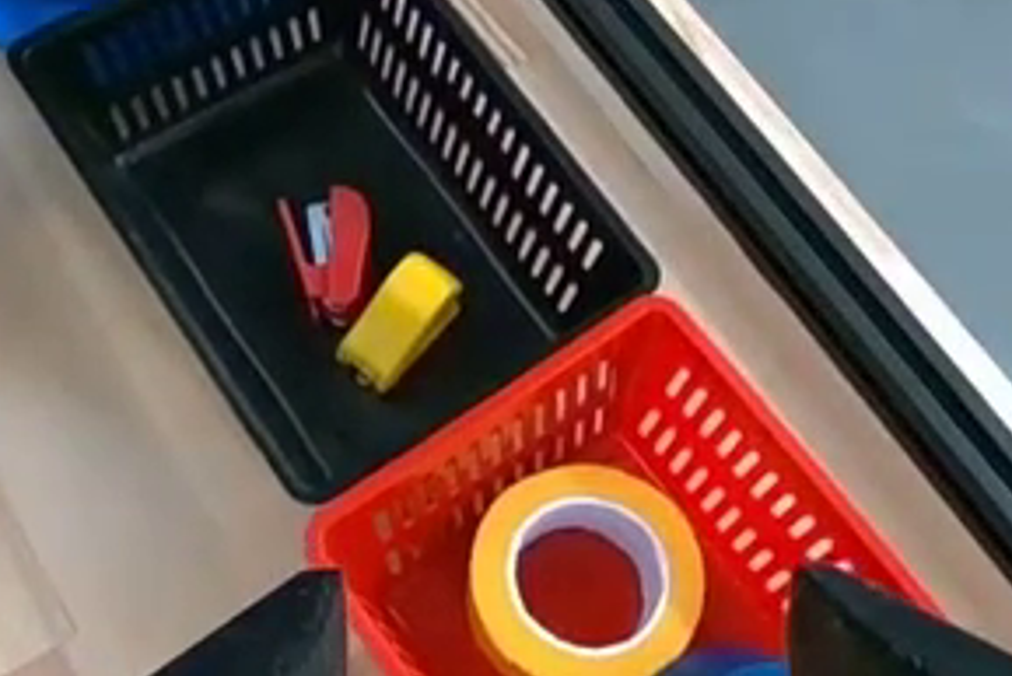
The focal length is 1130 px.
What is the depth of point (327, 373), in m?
0.337
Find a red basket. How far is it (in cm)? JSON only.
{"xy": [491, 453], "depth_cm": 29.4}
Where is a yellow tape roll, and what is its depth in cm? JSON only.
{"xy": [583, 576], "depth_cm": 31.9}
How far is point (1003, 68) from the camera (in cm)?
146.9
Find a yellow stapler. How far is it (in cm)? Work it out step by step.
Location: (397, 313)
Edge pixels: (357, 369), (442, 272)
Size in the image = sqrt((442 - 357)^2 + (369 - 272)^2) = 129 px
Real size: about 3.7 cm
Depth = focal length * real size / size in the image = 1130 * 3.7 / 129 = 32.4 cm
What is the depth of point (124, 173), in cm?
35.3
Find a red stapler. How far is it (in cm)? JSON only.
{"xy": [327, 243], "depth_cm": 33.9}
